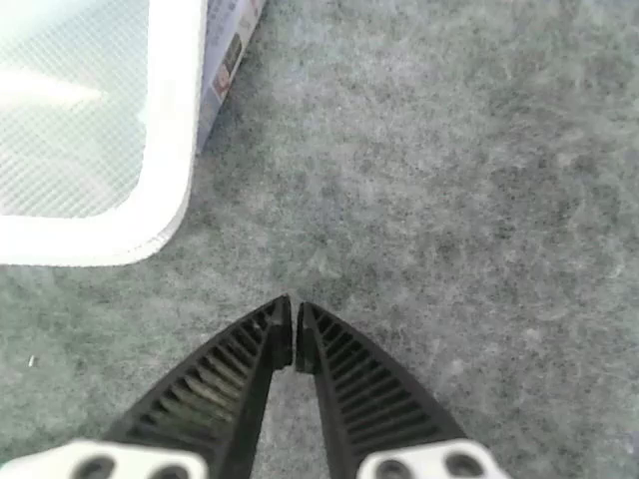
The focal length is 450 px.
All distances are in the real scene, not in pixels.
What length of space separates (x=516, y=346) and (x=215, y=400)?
10.2 centimetres

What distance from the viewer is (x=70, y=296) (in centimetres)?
15.2

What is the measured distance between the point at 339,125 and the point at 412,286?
0.197 ft

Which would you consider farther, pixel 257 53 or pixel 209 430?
pixel 257 53

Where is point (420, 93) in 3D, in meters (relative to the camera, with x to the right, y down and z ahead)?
(0.031, -0.050, 0.154)

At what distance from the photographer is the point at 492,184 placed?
5.97 inches

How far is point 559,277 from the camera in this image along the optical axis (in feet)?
0.491

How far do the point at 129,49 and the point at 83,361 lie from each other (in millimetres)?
107

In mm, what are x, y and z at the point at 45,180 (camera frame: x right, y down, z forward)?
(-94, -20, 150)

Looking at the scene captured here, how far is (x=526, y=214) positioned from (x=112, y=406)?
153mm

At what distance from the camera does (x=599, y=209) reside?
5.93 inches

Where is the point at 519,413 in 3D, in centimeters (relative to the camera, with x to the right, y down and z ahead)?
(6.3, 5.7, 14.8)

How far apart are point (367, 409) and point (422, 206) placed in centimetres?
8.0

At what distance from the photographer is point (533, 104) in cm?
15.3

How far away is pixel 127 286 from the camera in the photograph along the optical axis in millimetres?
153

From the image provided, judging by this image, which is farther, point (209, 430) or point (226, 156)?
point (226, 156)

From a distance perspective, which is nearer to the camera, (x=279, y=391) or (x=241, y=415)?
(x=241, y=415)

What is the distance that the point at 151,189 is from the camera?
0.383 ft

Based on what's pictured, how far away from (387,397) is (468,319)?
0.066 m

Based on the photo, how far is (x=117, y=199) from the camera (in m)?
0.148

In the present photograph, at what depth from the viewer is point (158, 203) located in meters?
0.117
